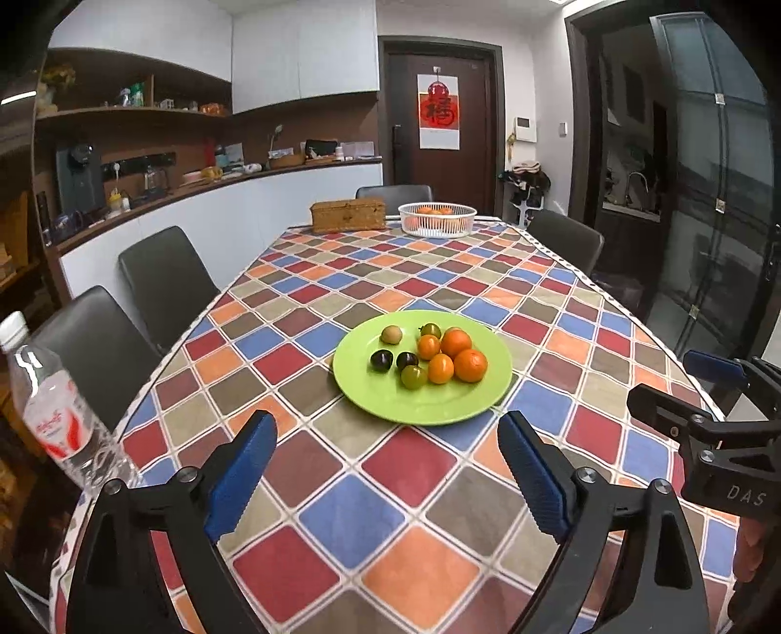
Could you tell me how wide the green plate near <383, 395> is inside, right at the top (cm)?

Roughly 19.7 cm

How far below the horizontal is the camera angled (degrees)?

Roughly 30 degrees

